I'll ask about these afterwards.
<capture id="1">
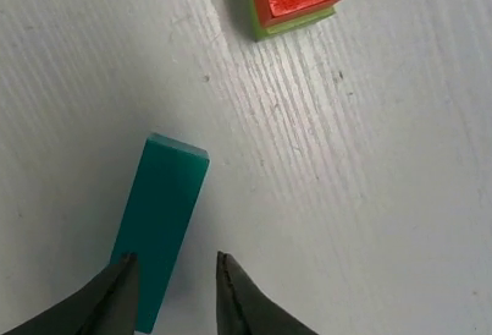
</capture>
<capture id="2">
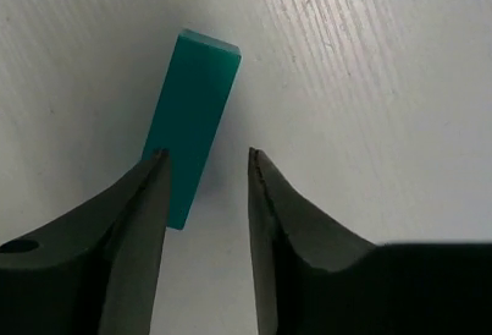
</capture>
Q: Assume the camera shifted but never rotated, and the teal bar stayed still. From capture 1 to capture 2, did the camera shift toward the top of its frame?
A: No.
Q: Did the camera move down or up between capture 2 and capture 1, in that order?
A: Up.
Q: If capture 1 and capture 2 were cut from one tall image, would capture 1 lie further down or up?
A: Up.
